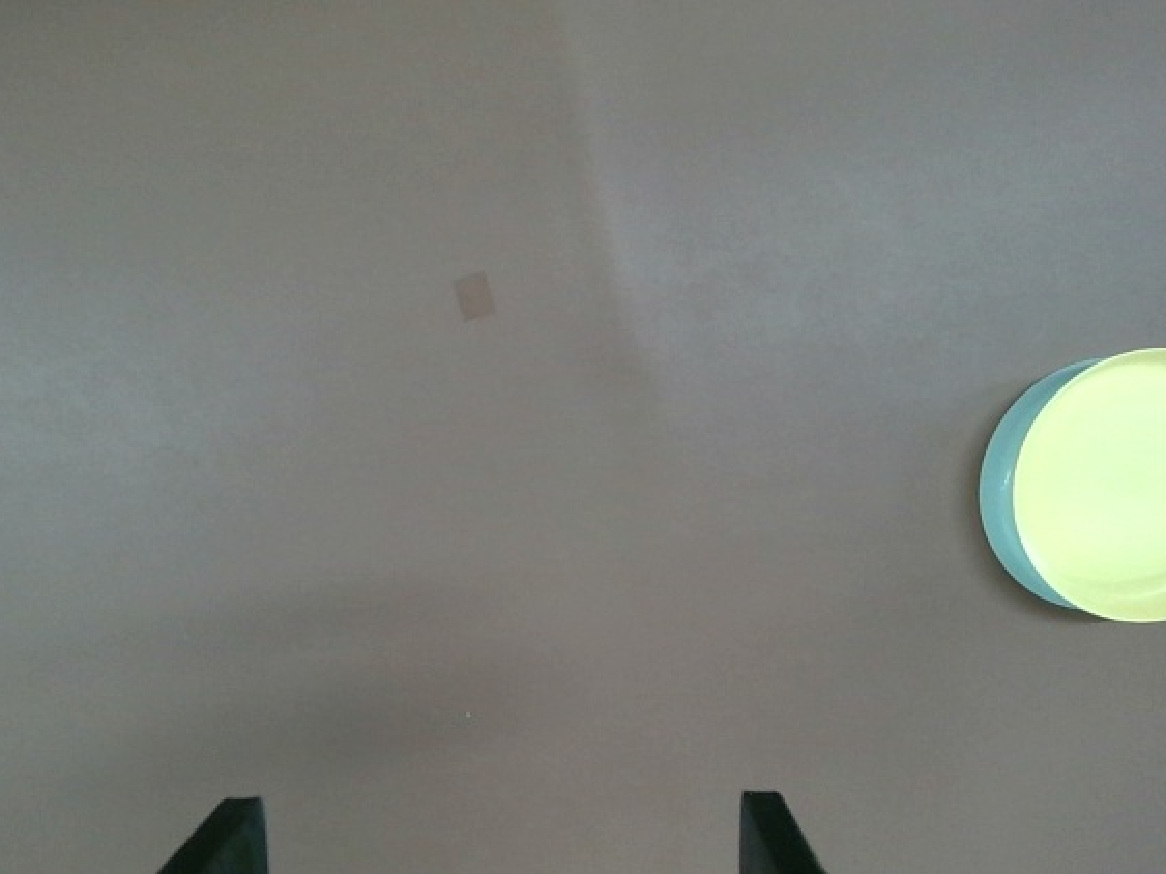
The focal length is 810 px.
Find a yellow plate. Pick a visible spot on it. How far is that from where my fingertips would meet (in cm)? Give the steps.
Where the fingertips would meet: pixel (507, 809), depth ~ 16.4 cm
Yellow plate: pixel (1115, 467), depth ~ 54.7 cm
Forward = object depth - fingertip depth = 54.7 - 16.4 = 38.3 cm
Right of the fingertips ~ 39.4 cm
Down from the fingertips ~ -8.9 cm
Total distance = sqrt(forward**2 + right**2 + down**2) = sqrt(38.3**2 + 39.4**2 + (-8.9)**2) = 55.7 cm
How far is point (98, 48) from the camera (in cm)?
54.9
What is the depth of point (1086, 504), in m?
0.551
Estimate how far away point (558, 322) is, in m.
0.563
